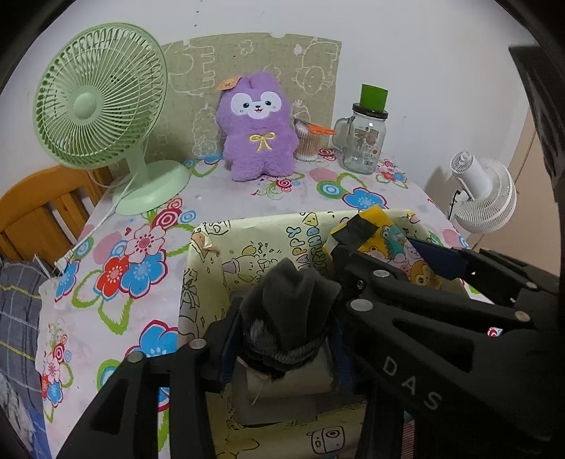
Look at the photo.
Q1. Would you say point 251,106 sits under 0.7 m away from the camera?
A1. Yes

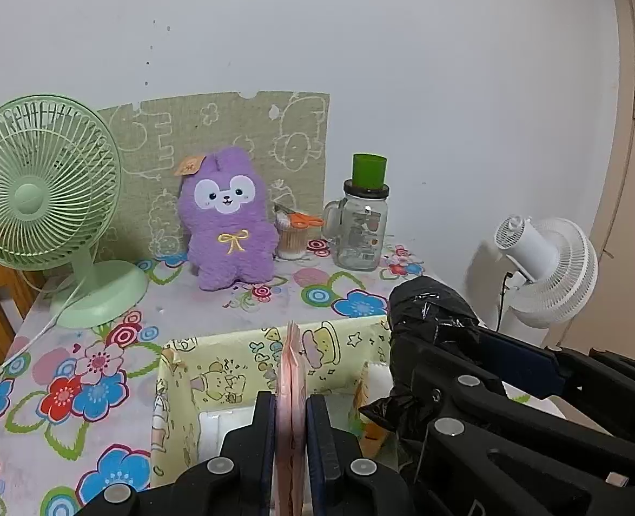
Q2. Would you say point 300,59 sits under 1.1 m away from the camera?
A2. Yes

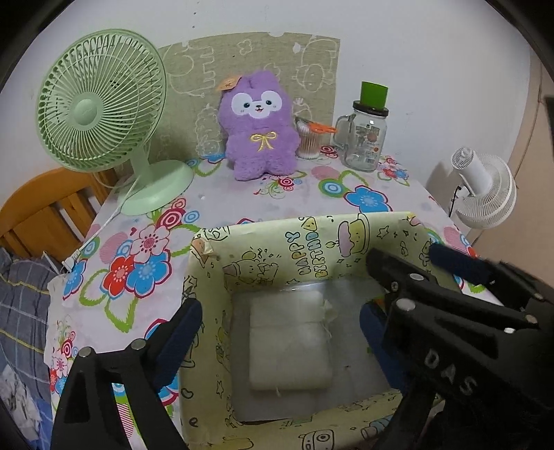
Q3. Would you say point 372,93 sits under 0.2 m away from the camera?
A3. No

